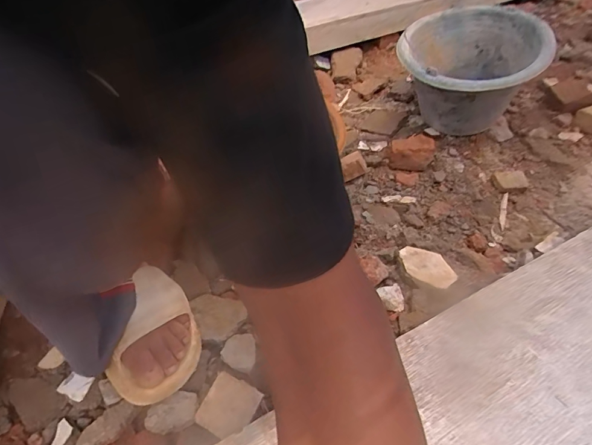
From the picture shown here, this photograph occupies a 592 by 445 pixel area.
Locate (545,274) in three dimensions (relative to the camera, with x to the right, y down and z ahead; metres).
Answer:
(0.289, 0.061, 0.461)

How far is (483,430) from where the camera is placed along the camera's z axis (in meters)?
0.34

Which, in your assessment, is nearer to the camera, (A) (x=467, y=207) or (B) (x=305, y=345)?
(B) (x=305, y=345)

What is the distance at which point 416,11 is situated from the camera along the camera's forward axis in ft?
3.65

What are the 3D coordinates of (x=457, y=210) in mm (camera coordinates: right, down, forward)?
(276, -20, 682)

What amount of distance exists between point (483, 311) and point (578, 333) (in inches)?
3.42

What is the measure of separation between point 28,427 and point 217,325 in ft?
0.81

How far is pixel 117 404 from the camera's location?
46.2cm

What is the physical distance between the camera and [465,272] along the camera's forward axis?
1.941ft

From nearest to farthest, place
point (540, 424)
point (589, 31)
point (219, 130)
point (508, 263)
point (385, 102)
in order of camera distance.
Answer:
point (540, 424) < point (219, 130) < point (508, 263) < point (385, 102) < point (589, 31)

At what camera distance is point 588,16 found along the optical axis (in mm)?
1317

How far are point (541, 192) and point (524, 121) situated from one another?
19.5cm

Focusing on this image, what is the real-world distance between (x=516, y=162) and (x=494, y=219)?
7.28 inches

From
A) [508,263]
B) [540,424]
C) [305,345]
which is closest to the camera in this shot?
[305,345]

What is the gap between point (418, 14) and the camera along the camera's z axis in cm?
110.1

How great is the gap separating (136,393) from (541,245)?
630 millimetres

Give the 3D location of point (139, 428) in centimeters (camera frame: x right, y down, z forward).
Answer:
(-18.5, 24.4, 45.8)

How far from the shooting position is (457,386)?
1.210 ft

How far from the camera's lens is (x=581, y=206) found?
2.222 feet

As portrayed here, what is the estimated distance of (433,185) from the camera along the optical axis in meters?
0.73

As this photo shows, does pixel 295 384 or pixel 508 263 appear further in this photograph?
pixel 508 263

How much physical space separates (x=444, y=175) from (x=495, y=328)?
381 mm

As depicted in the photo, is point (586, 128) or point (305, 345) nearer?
point (305, 345)
